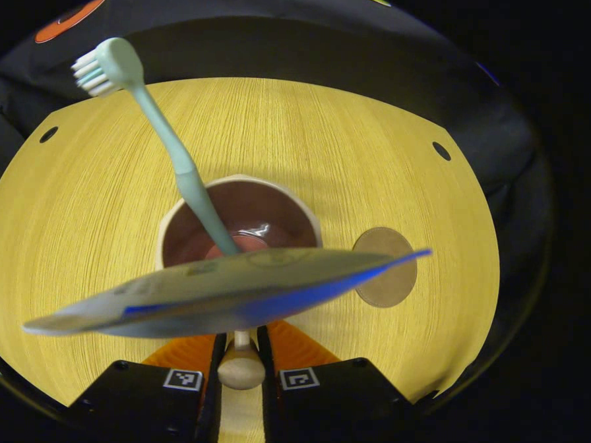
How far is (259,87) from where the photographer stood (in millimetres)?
274

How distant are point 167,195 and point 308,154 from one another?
6.22 inches

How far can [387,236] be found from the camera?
208 millimetres

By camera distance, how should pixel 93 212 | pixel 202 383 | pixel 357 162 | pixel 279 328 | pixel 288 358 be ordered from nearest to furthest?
pixel 202 383, pixel 288 358, pixel 279 328, pixel 93 212, pixel 357 162

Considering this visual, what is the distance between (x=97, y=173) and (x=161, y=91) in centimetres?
20.0

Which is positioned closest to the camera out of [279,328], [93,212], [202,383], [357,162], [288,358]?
[202,383]

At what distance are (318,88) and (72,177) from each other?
0.408 meters

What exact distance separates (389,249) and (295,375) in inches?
6.81

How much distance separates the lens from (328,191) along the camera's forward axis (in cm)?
21.1

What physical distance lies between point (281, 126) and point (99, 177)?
0.233m

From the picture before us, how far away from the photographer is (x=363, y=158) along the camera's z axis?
0.243 metres

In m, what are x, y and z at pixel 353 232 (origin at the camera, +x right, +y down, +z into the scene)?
(0.057, 0.011, 0.200)

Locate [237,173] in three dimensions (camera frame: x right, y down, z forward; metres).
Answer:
(-0.055, -0.055, 0.199)

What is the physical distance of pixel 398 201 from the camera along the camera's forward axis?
9.06 inches

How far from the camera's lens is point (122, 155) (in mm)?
176

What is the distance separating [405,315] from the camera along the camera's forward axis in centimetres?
18.1

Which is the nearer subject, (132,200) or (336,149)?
(132,200)

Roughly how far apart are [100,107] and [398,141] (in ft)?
1.679

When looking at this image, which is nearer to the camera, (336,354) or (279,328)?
(279,328)

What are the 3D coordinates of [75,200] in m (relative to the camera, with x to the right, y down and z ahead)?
(-0.245, -0.034, 0.140)

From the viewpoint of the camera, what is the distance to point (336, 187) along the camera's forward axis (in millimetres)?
216

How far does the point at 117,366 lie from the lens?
0.137ft

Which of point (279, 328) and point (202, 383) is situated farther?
point (279, 328)
